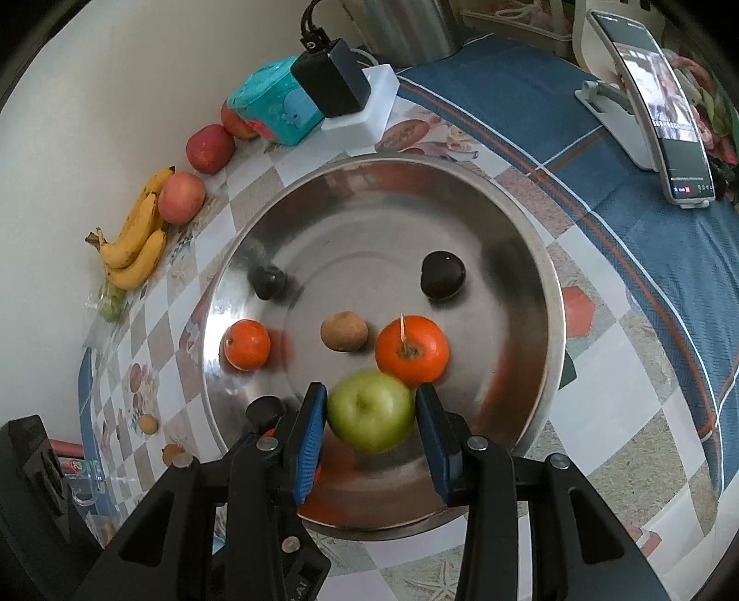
Input: From where this photo was taken, how far away is the surface at (274, 102)?
Options: 20.9 cm | 90.8 cm | 43.6 cm
Output: 20.9 cm
Input: what's the real distance the surface at (403, 118) to the surface at (232, 165)
Options: 45.3 cm | 24.4 cm | 83.9 cm | 155.4 cm
Output: 24.4 cm
Input: Please compute the straight-line distance between the surface at (332, 510) and the surface at (274, 102).
Options: 16.0 cm | 150.4 cm | 71.2 cm | 33.7 cm
Output: 33.7 cm
Input: Looking at this photo, what's the depth of the surface at (332, 510)?
Options: 13.1 cm | 3.3 cm | 6.6 cm
Output: 13.1 cm
Input: What's the straight distance from the surface at (494, 472) over to the surface at (556, 458)?
Output: 2.3 cm
